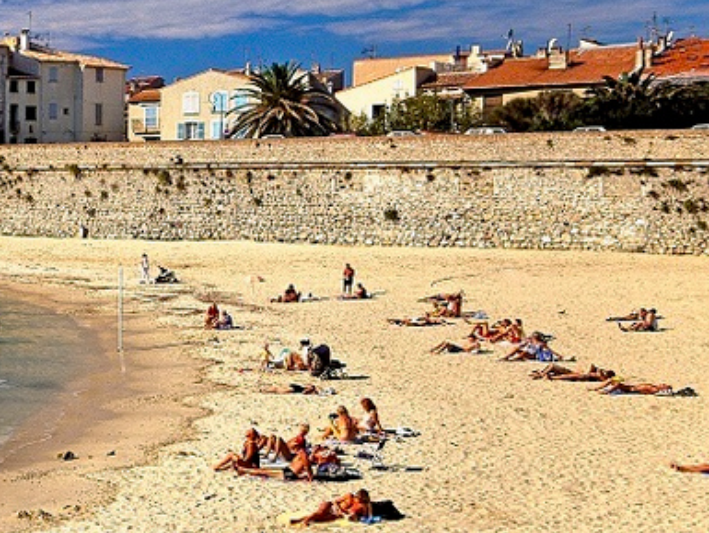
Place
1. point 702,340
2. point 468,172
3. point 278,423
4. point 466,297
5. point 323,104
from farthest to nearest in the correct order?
1. point 323,104
2. point 468,172
3. point 466,297
4. point 702,340
5. point 278,423

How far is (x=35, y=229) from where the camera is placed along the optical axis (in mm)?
48239

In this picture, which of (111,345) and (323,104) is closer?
(111,345)

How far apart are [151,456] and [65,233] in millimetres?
33080

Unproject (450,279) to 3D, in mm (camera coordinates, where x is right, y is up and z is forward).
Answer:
(2893, -377, 33798)

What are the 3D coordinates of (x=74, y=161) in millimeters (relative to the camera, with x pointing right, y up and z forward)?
(-12297, 4597, 46913)

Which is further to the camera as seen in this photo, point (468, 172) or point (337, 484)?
point (468, 172)

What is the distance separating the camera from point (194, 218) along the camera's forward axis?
44.6 meters

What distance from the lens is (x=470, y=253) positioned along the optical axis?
38.3 metres

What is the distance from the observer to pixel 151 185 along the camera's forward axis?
45410 millimetres

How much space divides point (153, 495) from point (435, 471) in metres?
3.81

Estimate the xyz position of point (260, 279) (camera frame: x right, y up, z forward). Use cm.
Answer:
(-310, -42, 3585)

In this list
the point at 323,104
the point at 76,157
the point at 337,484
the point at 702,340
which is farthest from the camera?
the point at 323,104

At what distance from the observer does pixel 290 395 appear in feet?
65.6

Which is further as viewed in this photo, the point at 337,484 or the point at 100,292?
the point at 100,292

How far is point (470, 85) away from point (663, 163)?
64.8 ft

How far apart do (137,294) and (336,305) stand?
6970mm

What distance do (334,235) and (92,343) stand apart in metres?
16.9

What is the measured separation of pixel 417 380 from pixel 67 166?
30.1 m

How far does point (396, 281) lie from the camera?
34.1 meters

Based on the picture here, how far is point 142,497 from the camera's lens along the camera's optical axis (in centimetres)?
1409

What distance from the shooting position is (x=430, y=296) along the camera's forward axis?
31.3 m

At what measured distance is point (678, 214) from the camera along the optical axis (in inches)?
1423
